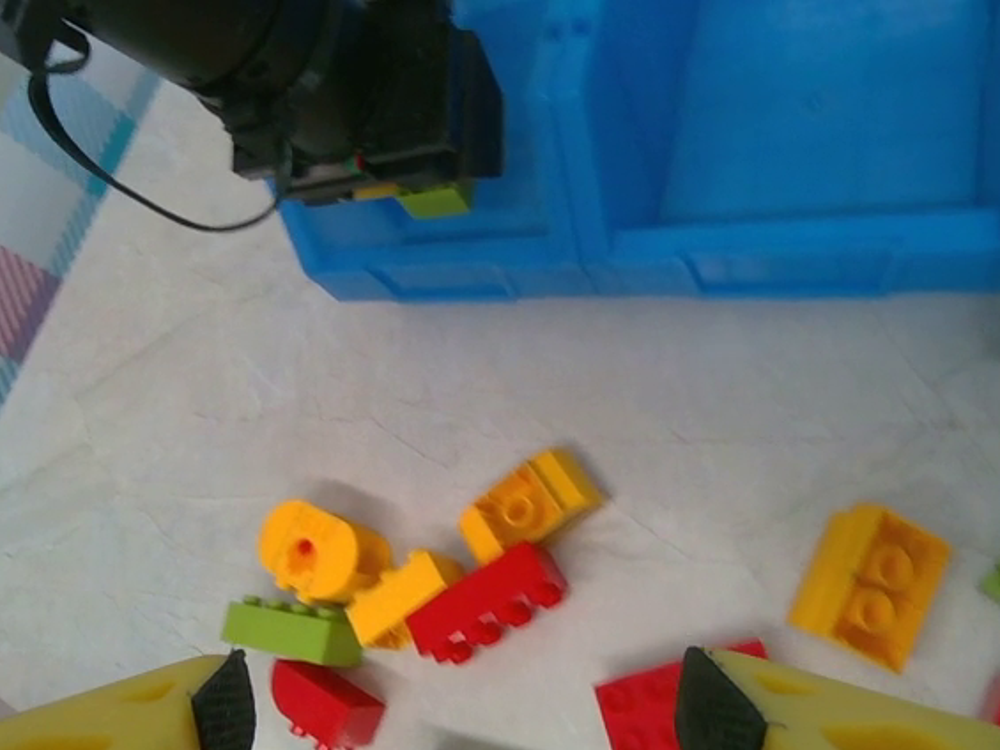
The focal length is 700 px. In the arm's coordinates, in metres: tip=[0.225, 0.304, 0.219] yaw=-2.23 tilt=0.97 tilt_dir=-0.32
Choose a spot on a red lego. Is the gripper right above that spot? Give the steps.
Red lego: pixel (639, 703)
Going straight down, the gripper lands at: (701, 723)
Offset right in the picture ≈ -0.018 m
Offset up in the picture ≈ 0.007 m
Picture right, in the arm's axes = (cos(yaw), sin(yaw)) = (cos(-2.23), sin(-2.23)) = (-0.612, -0.790)
Picture up, in the arm's axes = (-sin(yaw), cos(yaw)) = (0.790, -0.612)
Move = offset right · picture right + offset up · picture up = -0.018 · (-0.612, -0.790) + 0.007 · (0.790, -0.612) = (0.017, 0.010) m
Goal = tip + move = (0.225, 0.304) + (0.017, 0.010) = (0.242, 0.314) m
Distance to move = √(0.017² + 0.010²) = 0.01972 m
Lined up (within 0.02 m)? 0.01972 < 0.02, so yes
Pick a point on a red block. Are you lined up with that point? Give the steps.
Red block: pixel (498, 600)
Going straight down, the gripper lands at: (701, 723)
Offset right in the picture ≈ -0.067 m
Offset up in the picture ≈ 0.048 m
Picture right, in the arm's axes = (cos(yaw), sin(yaw)) = (cos(-2.23), sin(-2.23)) = (-0.612, -0.790)
Picture up, in the arm's axes = (-sin(yaw), cos(yaw)) = (0.790, -0.612)
Move = offset right · picture right + offset up · picture up = -0.067 · (-0.612, -0.790) + 0.048 · (0.790, -0.612) = (0.079, 0.024) m
Goal = tip + move = (0.225, 0.304) + (0.079, 0.024) = (0.304, 0.328) m
Distance to move = √(0.079² + 0.024²) = 0.083 m
Lined up (within 0.02 m)? 0.083 ≥ 0.02, so no
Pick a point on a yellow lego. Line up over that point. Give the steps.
Yellow lego: pixel (871, 584)
Going straight down, the gripper lands at: (701, 723)
Offset right in the picture ≈ 0.065 m
Offset up in the picture ≈ 0.040 m
Picture right, in the arm's axes = (cos(yaw), sin(yaw)) = (cos(-2.23), sin(-2.23)) = (-0.612, -0.790)
Picture up, in the arm's axes = (-sin(yaw), cos(yaw)) = (0.790, -0.612)
Move = offset right · picture right + offset up · picture up = 0.065 · (-0.612, -0.790) + 0.040 · (0.790, -0.612) = (-0.008, -0.076) m
Goal = tip + move = (0.225, 0.304) + (-0.008, -0.076) = (0.217, 0.228) m
Distance to move = √((-0.008)² + (-0.076)²) = 0.076 m
Lined up already (within 0.02 m)? 0.076 ≥ 0.02, so no
